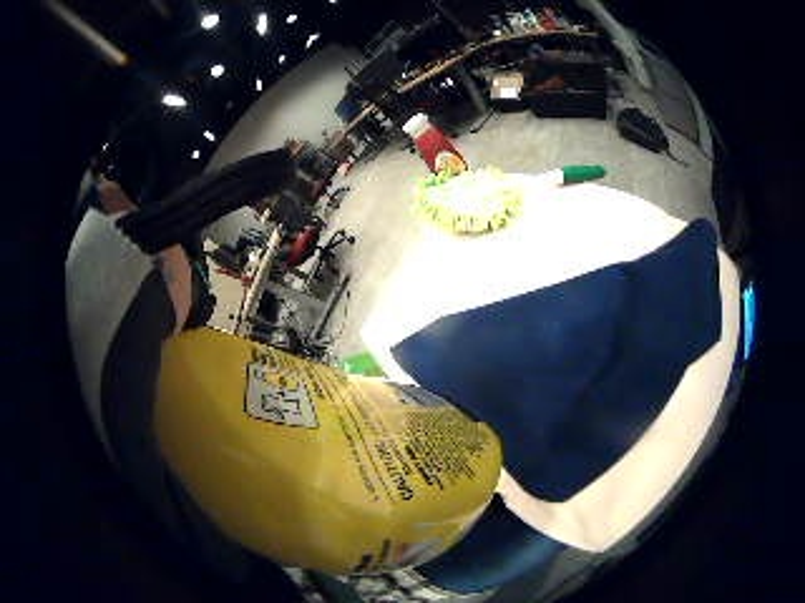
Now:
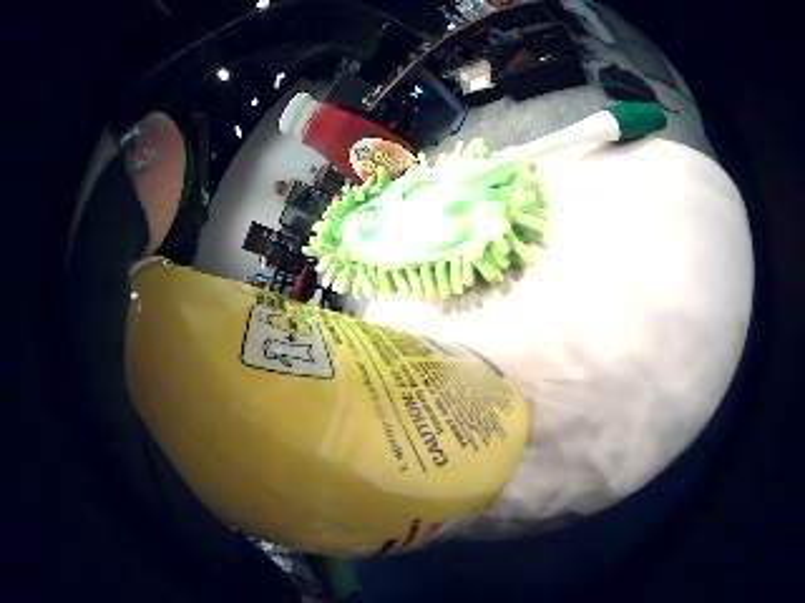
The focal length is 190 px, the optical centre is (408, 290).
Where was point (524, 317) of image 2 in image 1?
[510, 244]
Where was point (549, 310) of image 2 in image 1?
[520, 242]
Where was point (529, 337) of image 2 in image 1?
[512, 250]
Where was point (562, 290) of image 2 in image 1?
[525, 236]
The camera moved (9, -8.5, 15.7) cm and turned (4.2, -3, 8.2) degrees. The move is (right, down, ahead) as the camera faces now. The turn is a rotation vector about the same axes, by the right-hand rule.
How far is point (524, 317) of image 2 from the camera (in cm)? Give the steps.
In image 1: (510, 244)
Lens distortion: too large to triangulate
Depth by eye: about 9.1 cm
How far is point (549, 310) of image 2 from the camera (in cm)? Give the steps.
In image 1: (520, 242)
Lens distortion: too large to triangulate
Depth by eye: about 8.2 cm
